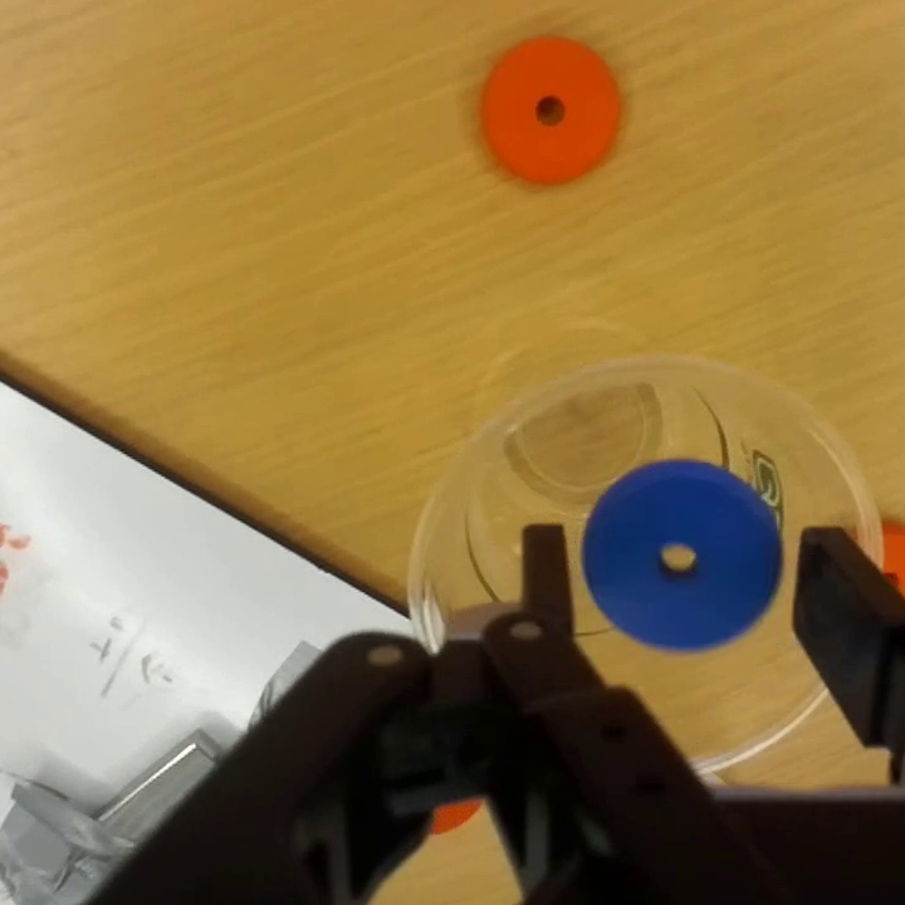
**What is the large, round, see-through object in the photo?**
It is a clear bowl or similar round container.

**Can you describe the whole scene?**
A dark gripper holds a blue disc with a central hole over a clear round container on a wooden surface. Orange discs lie around on the wood. At the lower left is a white surface with faint writing and some shiny silvery items.

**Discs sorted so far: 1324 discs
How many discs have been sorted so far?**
So far, 1324 discs have been sorted.

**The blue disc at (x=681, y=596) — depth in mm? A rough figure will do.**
161

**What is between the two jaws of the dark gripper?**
A blue disc with a hole

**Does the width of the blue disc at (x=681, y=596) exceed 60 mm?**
No.

